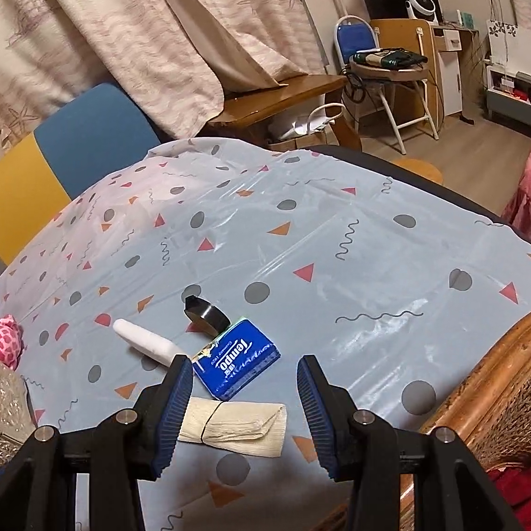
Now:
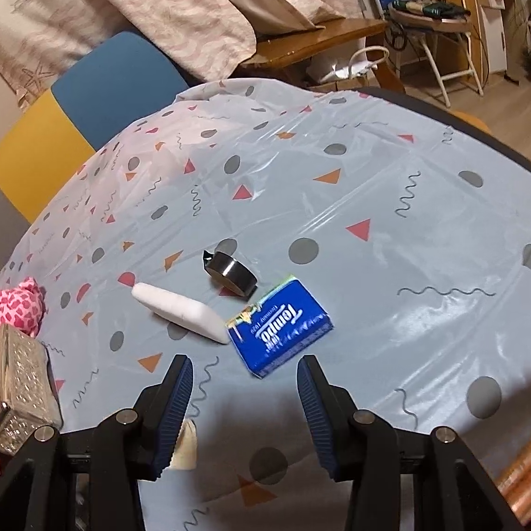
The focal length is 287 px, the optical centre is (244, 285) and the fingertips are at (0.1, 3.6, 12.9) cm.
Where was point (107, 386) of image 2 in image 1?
[86, 414]
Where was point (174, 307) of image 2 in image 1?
[148, 342]
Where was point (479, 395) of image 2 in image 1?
[413, 396]
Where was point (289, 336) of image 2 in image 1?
[243, 364]
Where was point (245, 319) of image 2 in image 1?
[205, 354]
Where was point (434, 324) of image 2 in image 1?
[368, 343]
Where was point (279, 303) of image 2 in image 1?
[233, 339]
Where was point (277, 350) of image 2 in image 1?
[234, 375]
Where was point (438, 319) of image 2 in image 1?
[371, 339]
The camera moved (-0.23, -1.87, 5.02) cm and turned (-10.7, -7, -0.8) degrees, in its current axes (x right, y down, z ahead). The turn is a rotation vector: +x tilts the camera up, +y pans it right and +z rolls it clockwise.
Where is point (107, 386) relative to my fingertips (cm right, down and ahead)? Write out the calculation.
Same point in image 1: (86, 414)
Lens distortion: too large to triangulate
Depth ~ 29.9 cm
Right of the camera ~ -16.3 cm
Down from the camera ~ 12.1 cm
Offset = (right, down, depth) - fingertips = (-16.3, 12.1, 29.9) - (0.1, 3.6, 12.9) = (-16.4, 8.5, 17.0) cm
Between the fingers? no
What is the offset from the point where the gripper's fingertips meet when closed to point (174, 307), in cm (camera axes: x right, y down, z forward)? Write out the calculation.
Same point in image 1: (148, 342)
Lens distortion: too large to triangulate
Depth ~ 23.2 cm
Right of the camera = (x - centre x) * depth / focal length = (174 - 244) * 23.2 / 287 = -5.7 cm
Down from the camera = (y - centre y) * depth / focal length = (307 - 285) * 23.2 / 287 = 1.8 cm
Offset = (right, down, depth) - fingertips = (-5.7, 1.8, 23.2) - (0.1, 3.6, 12.9) = (-5.8, -1.8, 10.3) cm
Between the fingers? no
